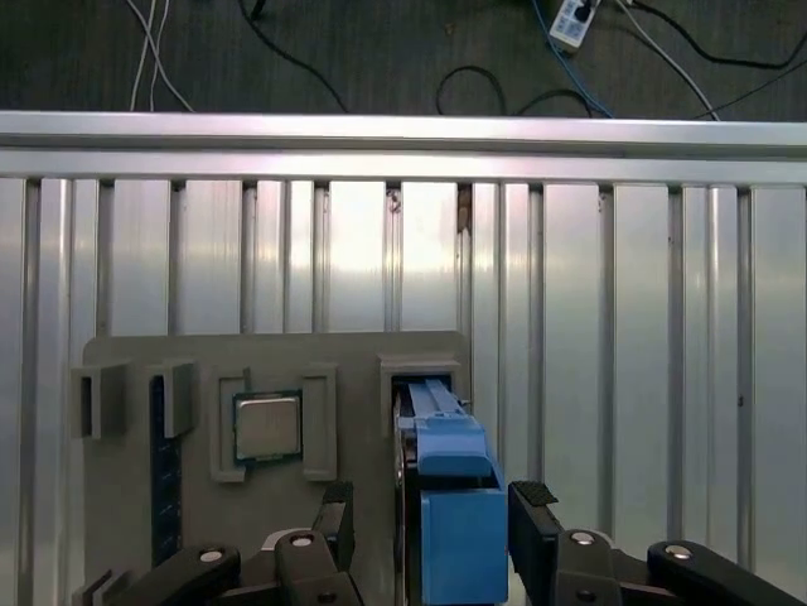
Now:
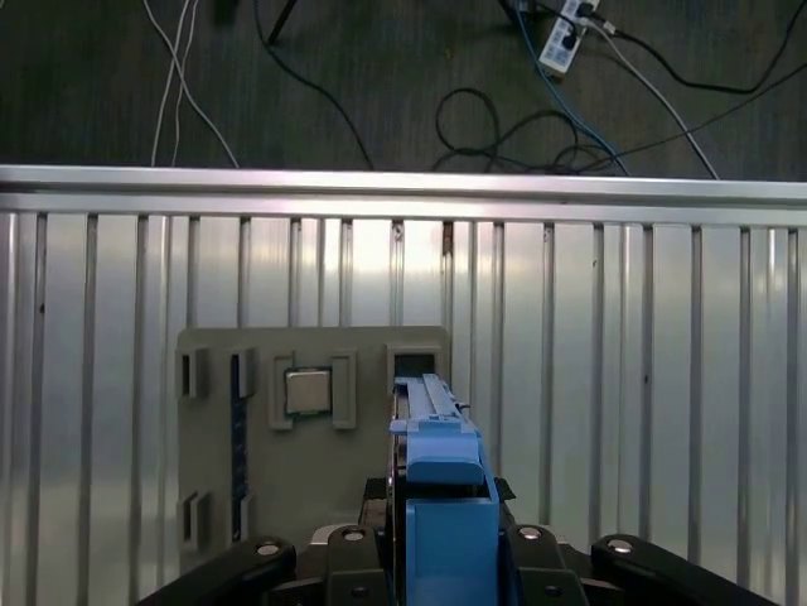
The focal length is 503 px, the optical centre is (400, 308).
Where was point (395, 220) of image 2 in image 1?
[390, 183]
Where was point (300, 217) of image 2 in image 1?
[256, 180]
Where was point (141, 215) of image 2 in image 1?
[32, 178]
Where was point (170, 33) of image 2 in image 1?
[144, 8]
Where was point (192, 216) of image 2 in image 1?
[103, 180]
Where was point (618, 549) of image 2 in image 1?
on the gripper
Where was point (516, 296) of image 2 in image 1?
[561, 286]
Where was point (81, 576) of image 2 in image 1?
out of view
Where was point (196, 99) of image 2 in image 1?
[172, 79]
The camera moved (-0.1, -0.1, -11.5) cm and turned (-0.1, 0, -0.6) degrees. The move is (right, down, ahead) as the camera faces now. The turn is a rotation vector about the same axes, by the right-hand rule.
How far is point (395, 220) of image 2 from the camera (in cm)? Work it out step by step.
In image 1: (390, 183)
Lens distortion: small
Without the rotation = (390, 183) rotated by (0.1, 0, 0.6) degrees = (391, 182)
Shift in y = 182 − 220 = -38 px
Pixels from centre = 182 − 308 = -126 px
Depth = (focal length × move down − pixels from centre × move ahead) ÷ shift = (503 × (-0.1) − (-126) × (-11.5)) ÷ (-38) = (-50.3 − 1449) ÷ (-38) = -1499.3 ÷ (-38) = 39.5 cm
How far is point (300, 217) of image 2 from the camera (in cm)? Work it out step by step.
In image 1: (256, 180)
Lens distortion: small
Without the rotation = (256, 180) rotated by (0.1, 0, 0.6) degrees = (257, 178)
Shift in x = 257 − 300 = -43 px
Pixels from centre = 257 − 400 = -143 px
Depth = (focal length × move right − pixels from centre × move ahead) ÷ shift = (503 × (-0.1) − (-143) × (-11.5)) ÷ (-43) = (-50.3 − 1644.5) ÷ (-43) = -1694.8 ÷ (-43) = 39.4 cm
